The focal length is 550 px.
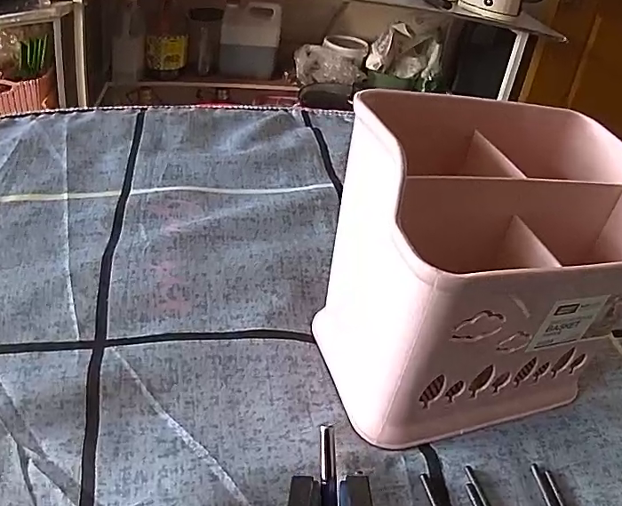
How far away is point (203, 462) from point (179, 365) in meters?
0.060

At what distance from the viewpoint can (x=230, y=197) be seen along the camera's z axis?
403mm

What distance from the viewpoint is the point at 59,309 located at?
0.294m

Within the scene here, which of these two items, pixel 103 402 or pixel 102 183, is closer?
pixel 103 402

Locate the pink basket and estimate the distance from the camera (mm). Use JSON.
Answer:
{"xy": [481, 279], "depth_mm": 194}

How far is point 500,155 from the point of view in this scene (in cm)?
25.3

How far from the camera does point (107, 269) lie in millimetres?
324

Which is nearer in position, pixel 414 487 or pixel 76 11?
pixel 414 487

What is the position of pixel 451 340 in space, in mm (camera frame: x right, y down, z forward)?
(58, 35, 217)

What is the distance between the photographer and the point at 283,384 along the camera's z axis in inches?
10.80

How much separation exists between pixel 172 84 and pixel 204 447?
4.494ft

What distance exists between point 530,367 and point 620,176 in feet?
0.382

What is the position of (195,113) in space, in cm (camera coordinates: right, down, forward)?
(-11.1, -13.7, 51.0)

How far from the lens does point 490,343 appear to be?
0.746 ft

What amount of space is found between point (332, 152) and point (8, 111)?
0.951 meters

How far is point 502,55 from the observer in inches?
51.51

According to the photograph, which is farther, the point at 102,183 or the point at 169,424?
the point at 102,183

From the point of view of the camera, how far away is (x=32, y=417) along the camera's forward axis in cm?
23.5

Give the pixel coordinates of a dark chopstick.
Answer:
(326, 456)
